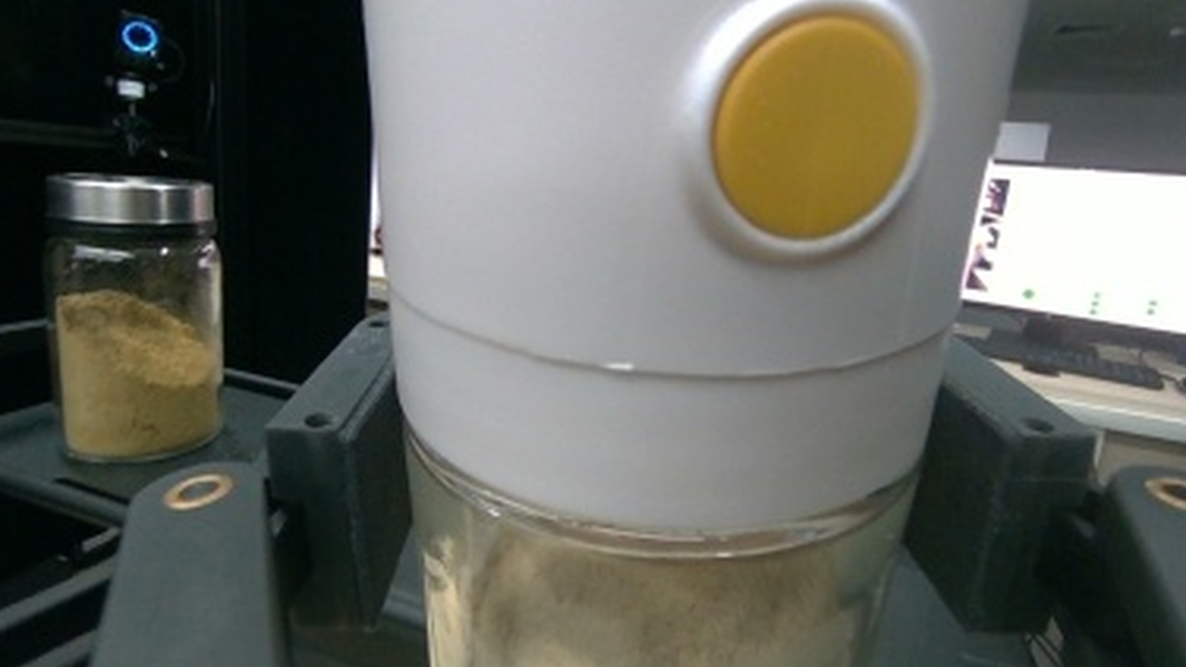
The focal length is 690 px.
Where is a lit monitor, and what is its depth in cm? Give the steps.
Location: (1096, 250)
Endpoints: (1097, 320), (1115, 173)
Apparent span = sqrt((1115 - 1097)^2 + (320 - 173)^2) = 148 px
Real span: about 36.6 cm
Depth = focal length * real span / apparent span = 690 * 36.6 / 148 = 170.6 cm
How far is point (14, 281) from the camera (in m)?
1.11
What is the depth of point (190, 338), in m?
0.25
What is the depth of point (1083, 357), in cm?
168.9
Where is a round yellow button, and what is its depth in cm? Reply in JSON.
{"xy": [816, 121], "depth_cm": 5.0}
